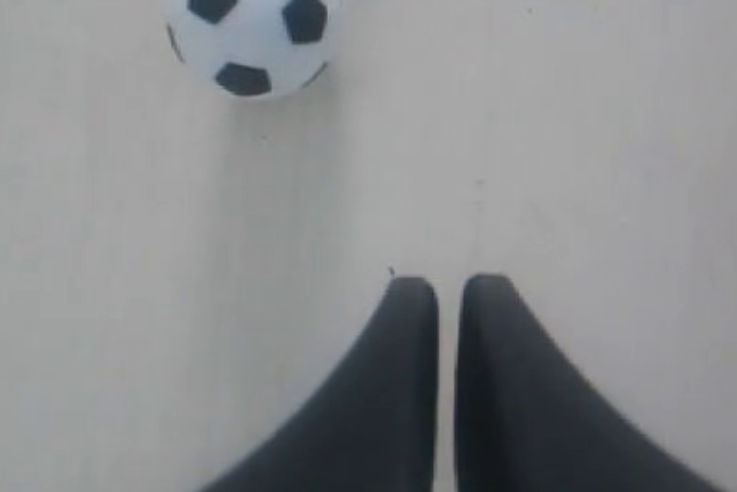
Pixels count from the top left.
Along the gripper's pointing direction, the soccer ball at (250, 12) lies ahead of the fingertips by 66 mm.
Getting the TCP in line with the soccer ball at (250, 12) takes 39 mm left and 35 mm up.
